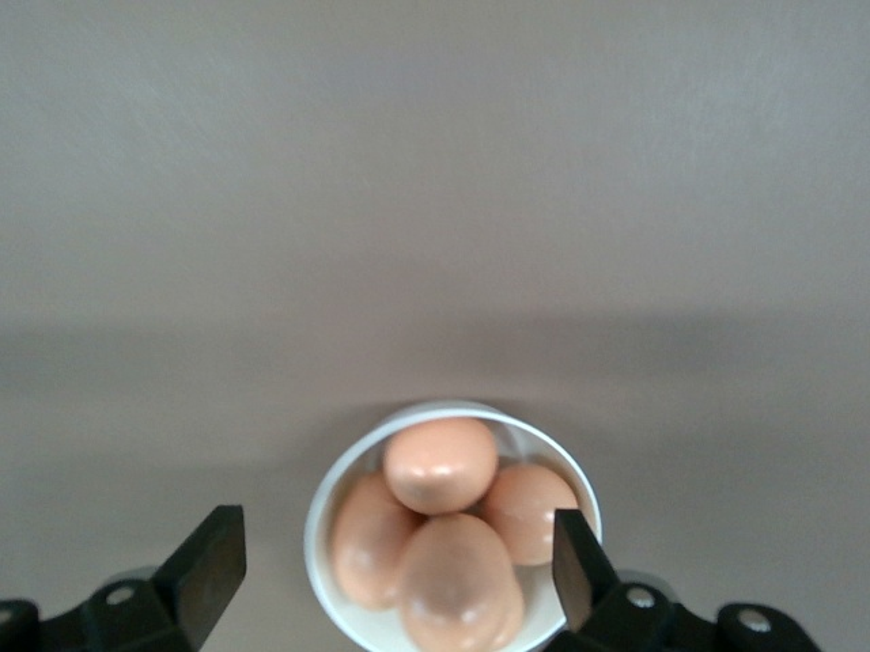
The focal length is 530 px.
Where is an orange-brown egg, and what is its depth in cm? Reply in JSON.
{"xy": [457, 580], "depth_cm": 18.4}
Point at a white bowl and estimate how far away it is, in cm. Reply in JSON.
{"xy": [375, 630], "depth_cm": 22.0}
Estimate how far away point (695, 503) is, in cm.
26.4
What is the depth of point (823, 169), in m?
0.234
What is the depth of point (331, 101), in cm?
21.8
